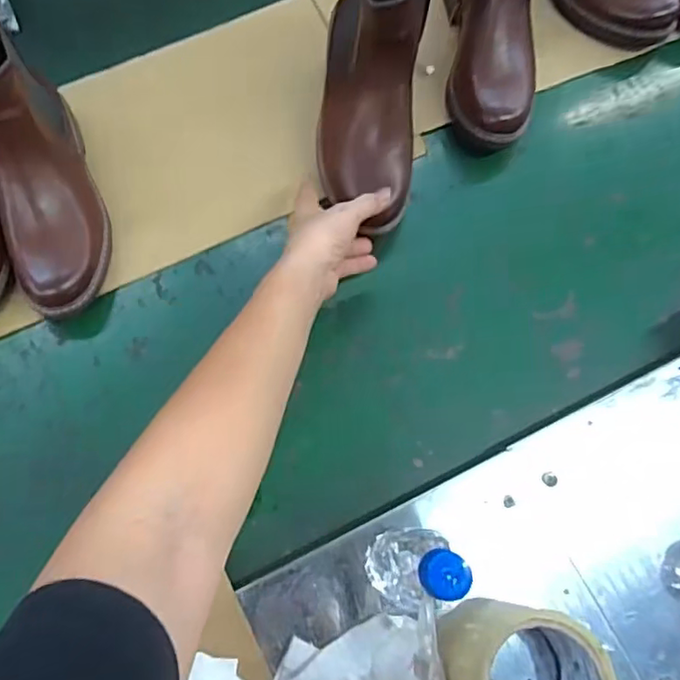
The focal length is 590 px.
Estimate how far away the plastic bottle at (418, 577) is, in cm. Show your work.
Edges: (365, 571), (471, 571)
Real size ≈ 7.8 cm
Apparent size = 471 - 365 = 106 px
Distance from the camera = focal length · real size / apparent size = 590 · 7.8 / 106 = 43.4 cm
